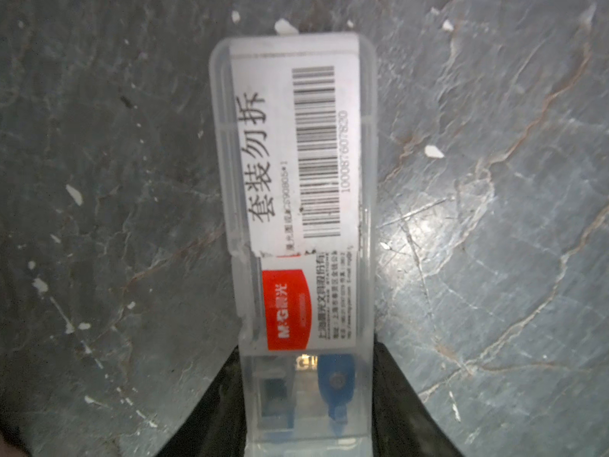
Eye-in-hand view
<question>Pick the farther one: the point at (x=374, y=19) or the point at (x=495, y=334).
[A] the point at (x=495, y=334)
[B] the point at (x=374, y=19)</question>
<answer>A</answer>
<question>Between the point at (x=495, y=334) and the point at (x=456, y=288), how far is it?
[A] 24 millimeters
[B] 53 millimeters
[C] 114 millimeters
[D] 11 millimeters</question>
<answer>A</answer>
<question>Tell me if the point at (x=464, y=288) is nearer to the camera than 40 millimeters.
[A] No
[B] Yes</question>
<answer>A</answer>
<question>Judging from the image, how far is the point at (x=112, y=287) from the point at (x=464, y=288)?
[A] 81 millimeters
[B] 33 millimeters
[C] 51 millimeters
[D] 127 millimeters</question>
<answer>D</answer>
